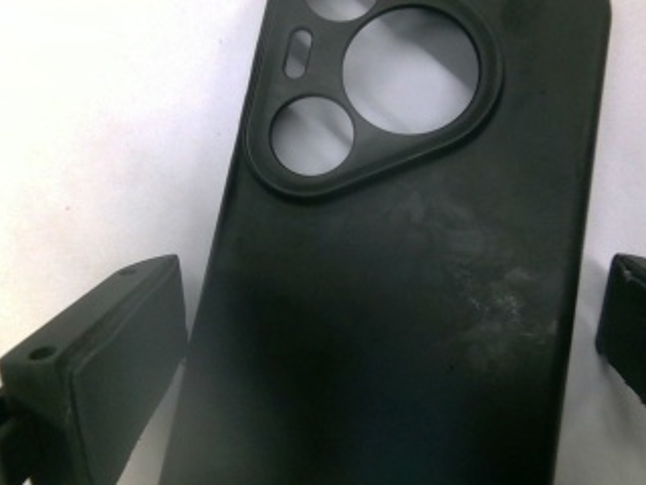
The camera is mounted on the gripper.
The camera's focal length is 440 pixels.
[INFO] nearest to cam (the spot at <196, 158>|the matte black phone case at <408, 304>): The matte black phone case at <408, 304>.
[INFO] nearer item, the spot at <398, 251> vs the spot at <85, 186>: The spot at <398, 251>.
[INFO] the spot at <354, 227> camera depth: 0.092m.
